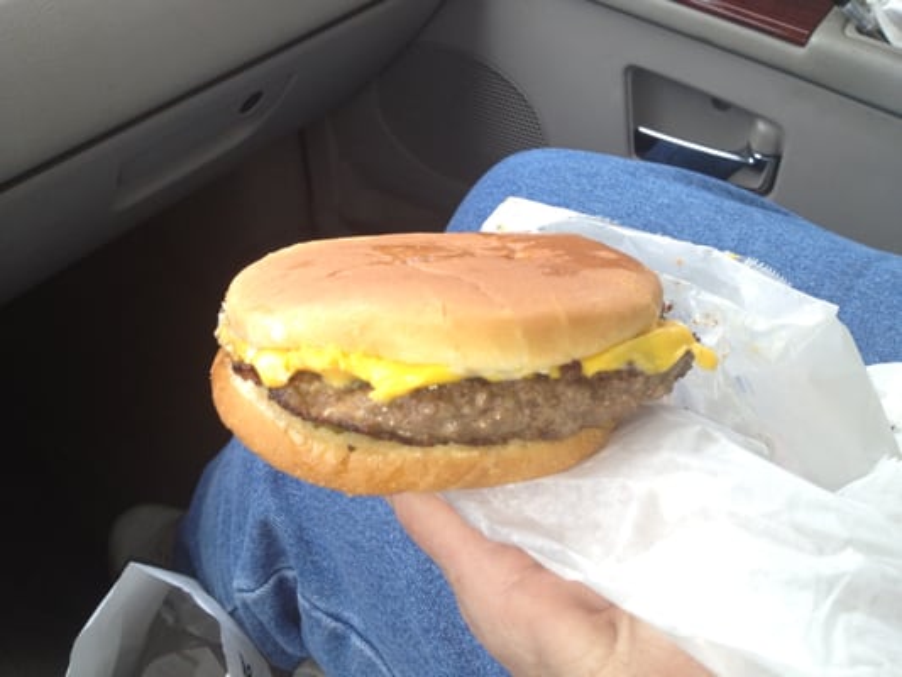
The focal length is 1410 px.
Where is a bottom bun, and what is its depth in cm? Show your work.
Pixel: (381, 456)
Edges: (222, 418), (594, 452)
Size in the image = sqrt((594 - 222)^2 + (452 - 418)^2) = 374 px
Physical size ≈ 9.4 cm
Distance = focal length * physical size / size in the image = 1410 * 9.4 / 374 = 35.4 cm
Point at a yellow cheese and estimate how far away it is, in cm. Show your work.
Pixel: (423, 376)
Edges: (234, 356), (715, 356)
Size in the image = 715 - 234 = 481 px
Physical size ≈ 11.6 cm
Distance = focal length * physical size / size in the image = 1410 * 11.6 / 481 = 34.0 cm
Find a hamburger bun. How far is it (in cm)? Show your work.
Pixel: (422, 349)
Edges: (212, 379), (659, 315)
Size in the image = sqrt((659 - 212)^2 + (379 - 315)^2) = 452 px
Physical size ≈ 11.1 cm
Distance = focal length * physical size / size in the image = 1410 * 11.1 / 452 = 34.6 cm
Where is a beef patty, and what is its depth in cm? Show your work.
Pixel: (479, 403)
Edges: (242, 376), (672, 386)
Size in the image = sqrt((672 - 242)^2 + (386 - 376)^2) = 430 px
Physical size ≈ 10.7 cm
Distance = focal length * physical size / size in the image = 1410 * 10.7 / 430 = 35.1 cm
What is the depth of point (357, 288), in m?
0.337
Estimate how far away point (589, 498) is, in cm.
35.9
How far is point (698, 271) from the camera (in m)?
0.414
